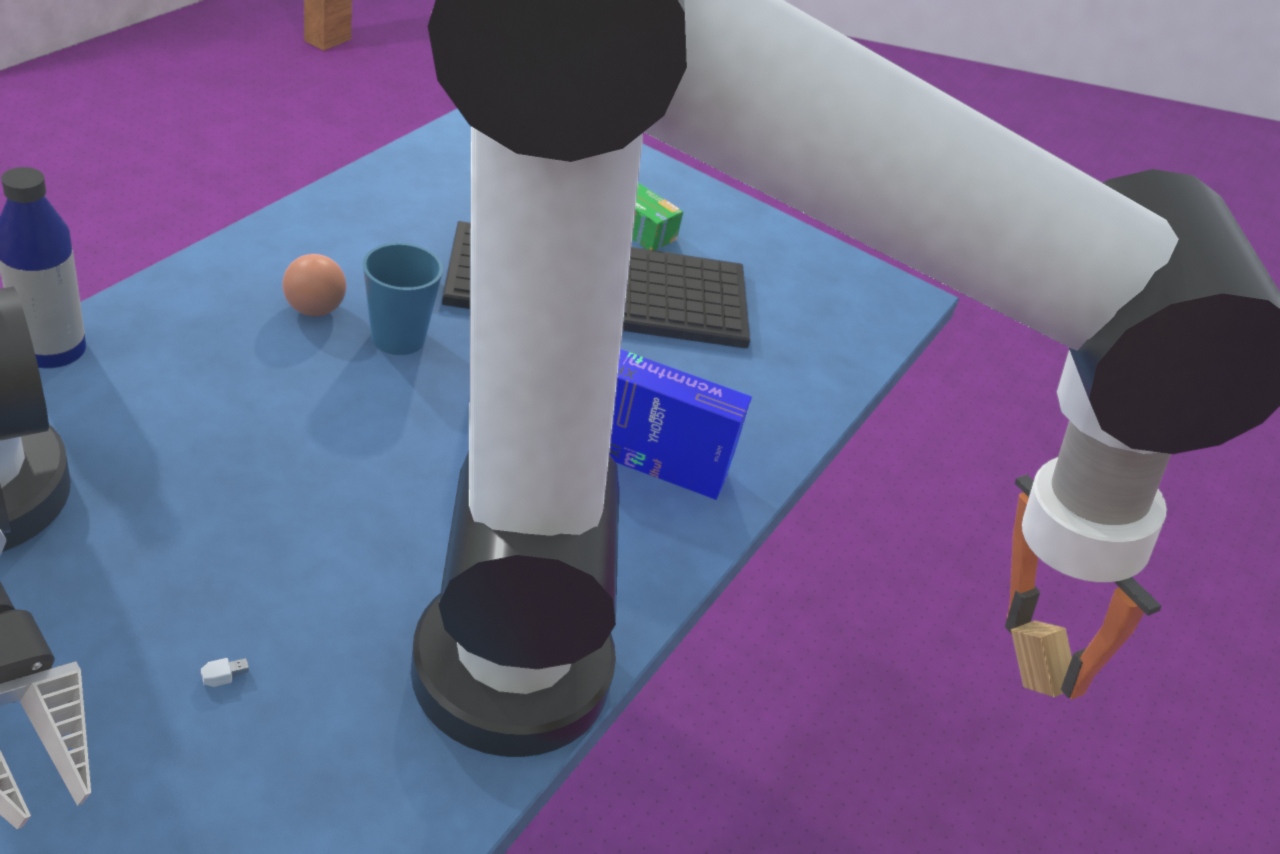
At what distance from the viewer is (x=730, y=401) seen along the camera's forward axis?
1.049 metres

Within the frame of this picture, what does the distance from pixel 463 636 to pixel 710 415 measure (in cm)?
32.3

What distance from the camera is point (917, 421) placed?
7.404 ft

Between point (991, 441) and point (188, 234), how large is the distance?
4.841 ft

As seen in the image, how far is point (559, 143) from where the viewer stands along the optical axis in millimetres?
568

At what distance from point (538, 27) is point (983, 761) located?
1.450m

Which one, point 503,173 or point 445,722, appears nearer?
point 503,173

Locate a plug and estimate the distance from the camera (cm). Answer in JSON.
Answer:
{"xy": [222, 671], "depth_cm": 87.0}

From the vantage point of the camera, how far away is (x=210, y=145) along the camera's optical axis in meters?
2.502

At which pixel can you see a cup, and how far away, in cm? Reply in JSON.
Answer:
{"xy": [399, 306], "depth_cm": 111.3}

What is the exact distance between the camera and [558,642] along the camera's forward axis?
2.640 feet

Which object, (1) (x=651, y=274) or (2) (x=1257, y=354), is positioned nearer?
(2) (x=1257, y=354)

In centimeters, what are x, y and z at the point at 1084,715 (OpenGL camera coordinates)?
(63.7, -41.4, -182.9)

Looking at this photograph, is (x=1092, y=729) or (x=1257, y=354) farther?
(x=1092, y=729)

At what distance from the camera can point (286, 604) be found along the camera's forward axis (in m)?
0.934

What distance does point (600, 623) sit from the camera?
2.598 feet

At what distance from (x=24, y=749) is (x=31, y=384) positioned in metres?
0.240

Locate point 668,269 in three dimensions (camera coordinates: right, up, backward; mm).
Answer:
(29, 161, -1306)

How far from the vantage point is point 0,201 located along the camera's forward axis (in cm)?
225.7
